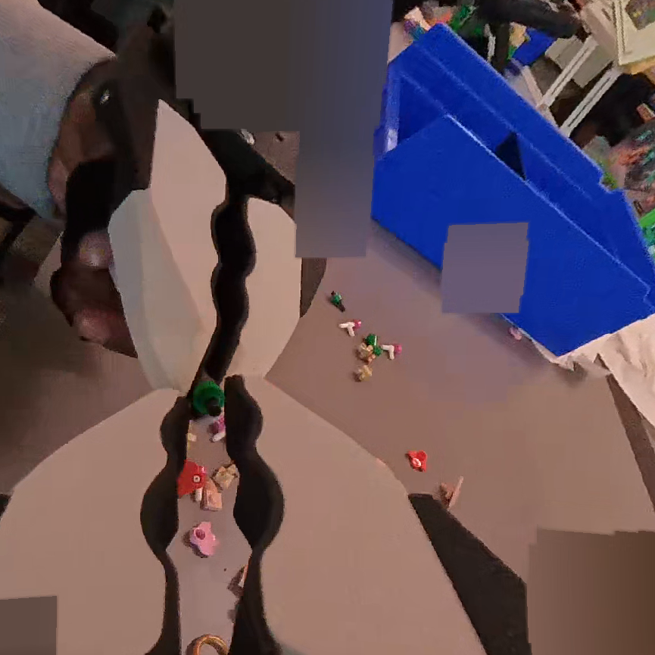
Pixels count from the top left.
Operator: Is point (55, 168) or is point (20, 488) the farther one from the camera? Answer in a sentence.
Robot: That's point (55, 168).
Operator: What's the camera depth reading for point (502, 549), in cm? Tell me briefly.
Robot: 40.3 cm from the camera.
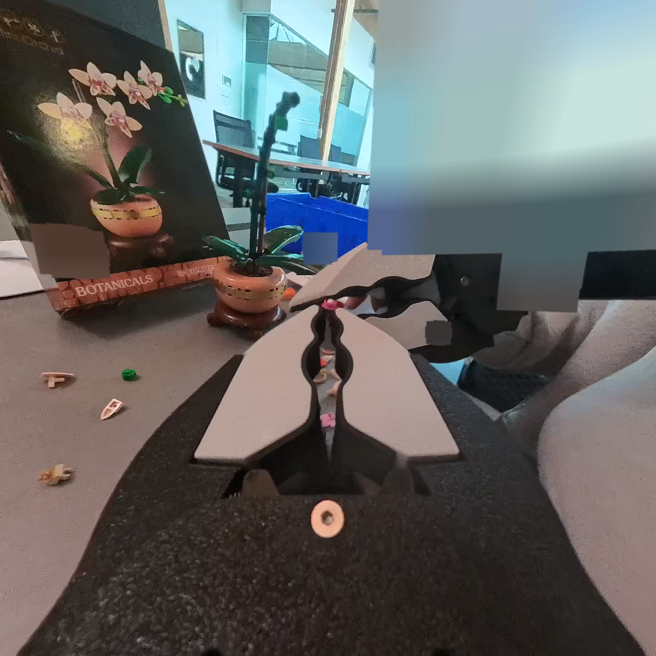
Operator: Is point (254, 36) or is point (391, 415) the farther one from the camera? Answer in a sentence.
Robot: That's point (254, 36).
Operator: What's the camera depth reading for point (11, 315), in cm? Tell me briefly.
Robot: 27.7 cm from the camera.
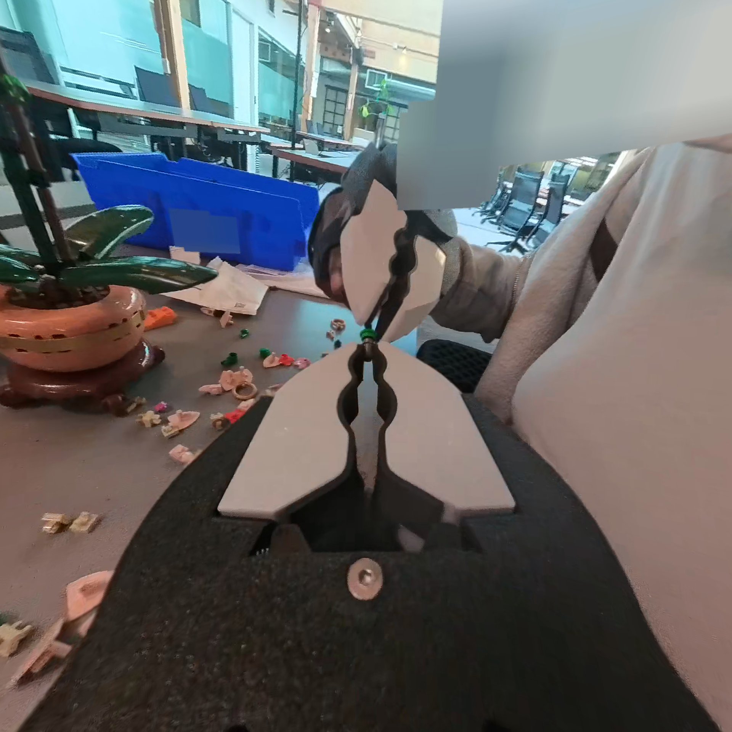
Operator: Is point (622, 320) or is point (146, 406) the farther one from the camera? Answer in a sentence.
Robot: That's point (146, 406).
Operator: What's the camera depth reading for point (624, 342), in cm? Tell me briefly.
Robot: 17.4 cm from the camera.
